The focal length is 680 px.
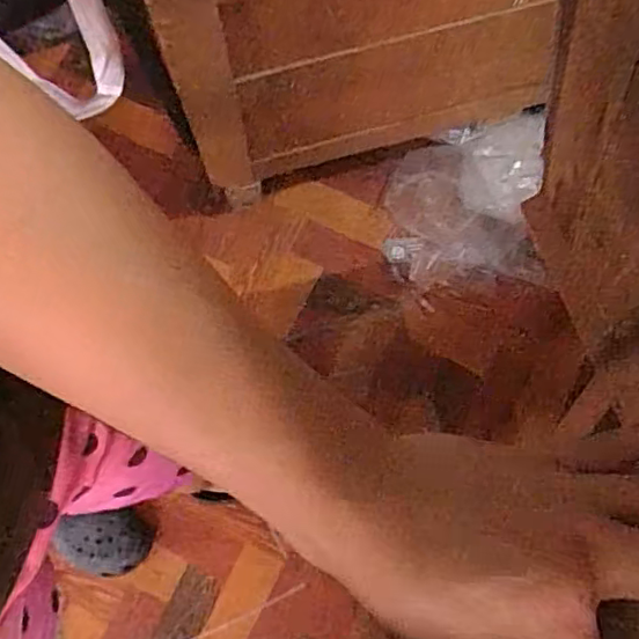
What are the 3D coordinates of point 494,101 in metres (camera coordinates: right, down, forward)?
(0.294, -0.366, 1.142)

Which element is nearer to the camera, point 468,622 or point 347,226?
point 468,622

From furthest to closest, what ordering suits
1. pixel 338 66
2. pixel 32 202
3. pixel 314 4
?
pixel 338 66, pixel 314 4, pixel 32 202

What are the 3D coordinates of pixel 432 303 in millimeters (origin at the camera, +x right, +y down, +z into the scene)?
(200, -28, 1209)

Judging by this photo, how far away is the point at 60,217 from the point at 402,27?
2.490 feet

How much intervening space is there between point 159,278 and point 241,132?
81.3 cm

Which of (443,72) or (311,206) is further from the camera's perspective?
(311,206)

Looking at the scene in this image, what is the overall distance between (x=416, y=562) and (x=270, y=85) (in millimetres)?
781

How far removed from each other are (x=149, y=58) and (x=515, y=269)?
26.99 inches

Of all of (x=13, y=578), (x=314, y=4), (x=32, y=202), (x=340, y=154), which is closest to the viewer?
(x=32, y=202)

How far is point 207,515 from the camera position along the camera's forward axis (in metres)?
1.087

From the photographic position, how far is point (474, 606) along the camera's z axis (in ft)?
0.747

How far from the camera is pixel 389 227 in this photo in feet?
3.946

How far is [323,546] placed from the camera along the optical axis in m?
0.242

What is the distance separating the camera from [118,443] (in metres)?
0.539

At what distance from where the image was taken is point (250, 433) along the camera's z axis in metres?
0.235

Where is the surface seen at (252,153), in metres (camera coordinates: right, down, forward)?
(-0.104, -0.260, 1.068)

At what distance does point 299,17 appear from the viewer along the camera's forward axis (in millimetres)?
795

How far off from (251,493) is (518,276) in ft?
3.374

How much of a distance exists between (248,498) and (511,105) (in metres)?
1.072

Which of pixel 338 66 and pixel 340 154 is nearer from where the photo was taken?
pixel 338 66

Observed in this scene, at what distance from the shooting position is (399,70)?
98.2cm

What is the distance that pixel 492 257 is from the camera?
1.193 meters
